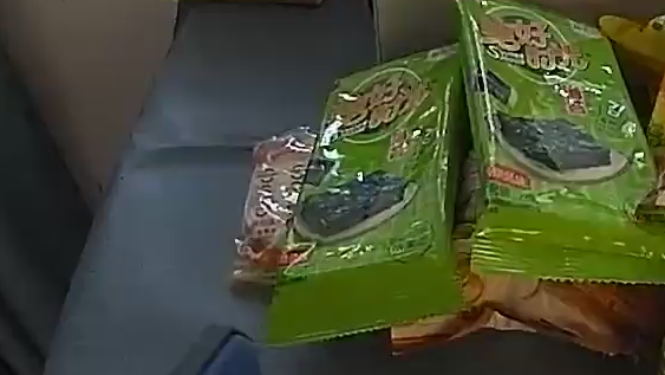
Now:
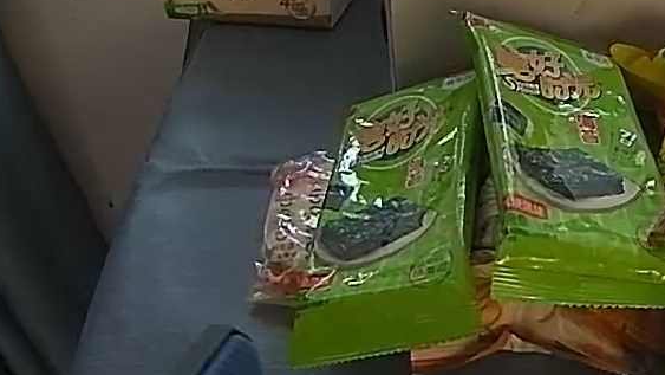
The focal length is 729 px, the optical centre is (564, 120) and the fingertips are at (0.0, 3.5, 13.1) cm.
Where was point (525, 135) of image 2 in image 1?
[508, 105]
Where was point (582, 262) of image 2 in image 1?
[567, 235]
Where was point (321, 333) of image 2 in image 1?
[300, 310]
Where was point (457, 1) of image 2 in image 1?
out of view
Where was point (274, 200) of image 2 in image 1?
[255, 176]
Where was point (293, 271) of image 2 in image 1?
[272, 248]
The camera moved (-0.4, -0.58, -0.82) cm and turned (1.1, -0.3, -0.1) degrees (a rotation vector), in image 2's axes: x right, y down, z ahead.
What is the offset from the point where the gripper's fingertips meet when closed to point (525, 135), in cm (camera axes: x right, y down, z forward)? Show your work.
Match in image 1: (508, 105)
Lens distortion: small
Corrected for the turn = (508, 105) rotated by (-1.1, 0.3, 0.1) degrees = (512, 119)
Parallax in y = 119 - 135 = -16 px
Pixels from centre = 119 - 120 = -1 px
Depth = (focal length × move down - pixels from centre × move ahead) / parallax = (729 × (-0.58) - (-1) × (-0.82)) / (-16) = (-422.82 - 0.82) / (-16) = -423.64 / (-16) = 26.5 cm
Right of the camera = (x - centre x) × depth / focal length = (525 - 564) × 26.5 / 729 = -1.4 cm
Down from the camera = (y - centre y) × depth / focal length = (135 - 120) × 26.5 / 729 = 0.5 cm
From the fingertips = (right, down, depth) - fingertips = (-1.4, 0.5, 26.5) - (0.0, 3.5, 13.1) = (-1.4, -3.0, 13.4) cm
Between the fingers? no
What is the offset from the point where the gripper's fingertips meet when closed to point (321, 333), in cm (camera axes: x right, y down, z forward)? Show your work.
Match in image 1: (300, 310)
Lens distortion: too large to triangulate
Depth ≈ 24.4 cm
Right of the camera ≈ -8.7 cm
Down from the camera ≈ 7.6 cm
From the fingertips = (right, down, depth) - fingertips = (-8.7, 7.6, 24.4) - (0.0, 3.5, 13.1) = (-8.7, 4.1, 11.3) cm
Between the fingers? no
